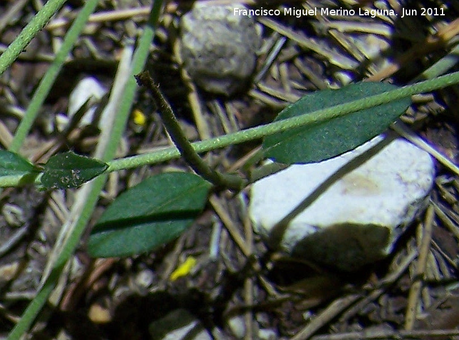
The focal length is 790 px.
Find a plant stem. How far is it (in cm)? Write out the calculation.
Location: (184, 141)
Opposite edges: (136, 75), (235, 188)
Size in the image = sqrt((235 - 136)^2 + (188 - 75)^2) = 150 px
Real size ≈ 1.7 cm
Distance = focal length * real size / size in the image = 790 * 1.7 / 150 = 9.0 cm
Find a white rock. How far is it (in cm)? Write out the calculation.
Location: (347, 204)
Opposite edges: (255, 228), (432, 181)
Size in the image = sqrt((432 - 255)^2 + (228 - 181)^2) = 183 px
Real size ≈ 3.0 cm
Distance = focal length * real size / size in the image = 790 * 3.0 / 183 = 13.0 cm
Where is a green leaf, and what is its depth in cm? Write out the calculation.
Location: (335, 127)
Opposite edges: (265, 153), (407, 98)
Size in the image = sqrt((407 - 265)^2 + (153 - 98)^2) = 152 px
Real size ≈ 2.0 cm
Distance = focal length * real size / size in the image = 790 * 2.0 / 152 = 10.4 cm
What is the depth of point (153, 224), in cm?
10.8
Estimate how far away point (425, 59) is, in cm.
13.4
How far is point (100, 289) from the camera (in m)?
0.135
